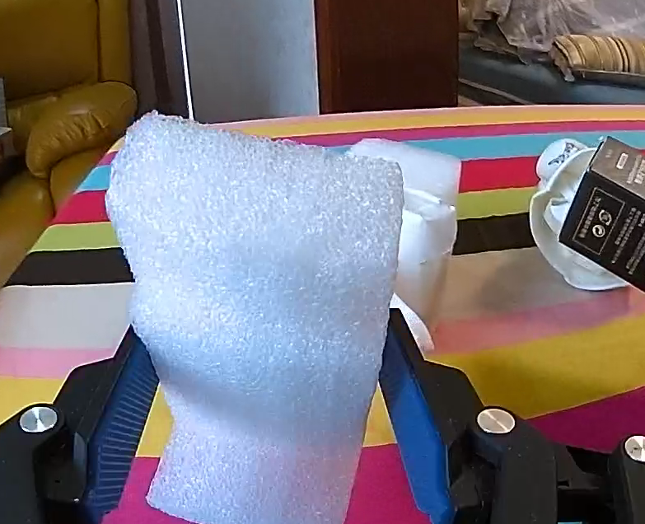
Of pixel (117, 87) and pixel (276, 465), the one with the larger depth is pixel (117, 87).
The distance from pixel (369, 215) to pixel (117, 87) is 1314 mm.
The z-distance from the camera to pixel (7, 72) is 1233 mm.
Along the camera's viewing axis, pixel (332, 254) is 94 mm out.
